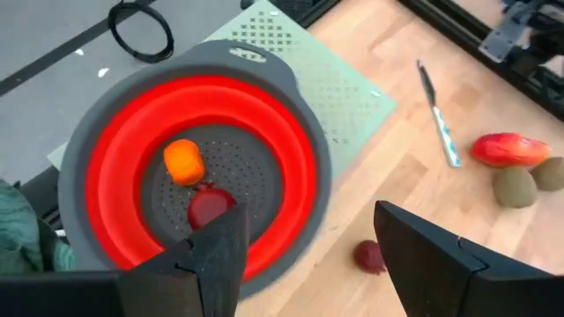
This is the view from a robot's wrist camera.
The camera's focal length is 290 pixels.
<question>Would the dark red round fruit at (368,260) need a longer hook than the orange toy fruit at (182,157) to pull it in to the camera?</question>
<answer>yes</answer>
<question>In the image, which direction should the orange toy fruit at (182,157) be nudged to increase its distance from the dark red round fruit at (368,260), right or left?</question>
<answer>left</answer>
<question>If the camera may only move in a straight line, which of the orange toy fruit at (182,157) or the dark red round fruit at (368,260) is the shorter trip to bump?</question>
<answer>the orange toy fruit</answer>
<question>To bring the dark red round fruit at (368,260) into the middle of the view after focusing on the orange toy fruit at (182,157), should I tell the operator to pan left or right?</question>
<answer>right</answer>
